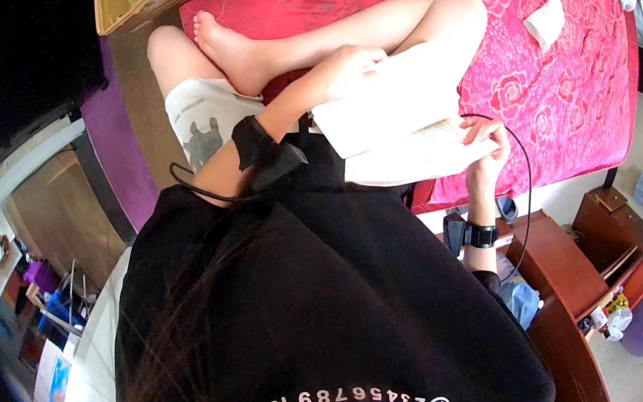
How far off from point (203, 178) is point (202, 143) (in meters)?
0.147

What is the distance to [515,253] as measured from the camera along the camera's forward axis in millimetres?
965

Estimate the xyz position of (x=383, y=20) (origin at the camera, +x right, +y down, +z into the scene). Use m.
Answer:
(0.099, -0.308, 0.332)

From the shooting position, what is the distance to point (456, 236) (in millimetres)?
344

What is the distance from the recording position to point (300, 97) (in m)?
0.272

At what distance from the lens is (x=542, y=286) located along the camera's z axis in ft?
2.482

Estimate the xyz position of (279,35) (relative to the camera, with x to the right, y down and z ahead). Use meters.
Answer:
(-0.090, -0.323, 0.407)

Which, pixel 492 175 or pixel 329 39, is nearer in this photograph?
pixel 492 175

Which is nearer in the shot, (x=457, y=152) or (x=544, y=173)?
(x=457, y=152)

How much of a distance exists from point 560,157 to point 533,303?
2.221 feet

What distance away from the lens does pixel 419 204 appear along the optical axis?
0.617 metres

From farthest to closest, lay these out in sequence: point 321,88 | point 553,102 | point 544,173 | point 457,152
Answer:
point 544,173 > point 553,102 > point 457,152 > point 321,88

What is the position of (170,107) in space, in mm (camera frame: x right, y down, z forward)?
(-287, -170, 382)

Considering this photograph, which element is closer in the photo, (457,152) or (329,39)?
(457,152)

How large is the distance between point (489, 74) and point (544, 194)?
1308 mm

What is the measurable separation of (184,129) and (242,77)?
0.467ft

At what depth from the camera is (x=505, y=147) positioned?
0.271 meters

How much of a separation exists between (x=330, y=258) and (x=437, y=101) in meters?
0.317

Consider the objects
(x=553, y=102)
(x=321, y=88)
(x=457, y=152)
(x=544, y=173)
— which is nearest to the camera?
(x=321, y=88)

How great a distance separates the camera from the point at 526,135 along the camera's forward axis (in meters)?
0.396

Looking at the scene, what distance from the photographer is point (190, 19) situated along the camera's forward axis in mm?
355

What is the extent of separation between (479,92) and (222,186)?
1.599ft

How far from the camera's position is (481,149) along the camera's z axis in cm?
28.0
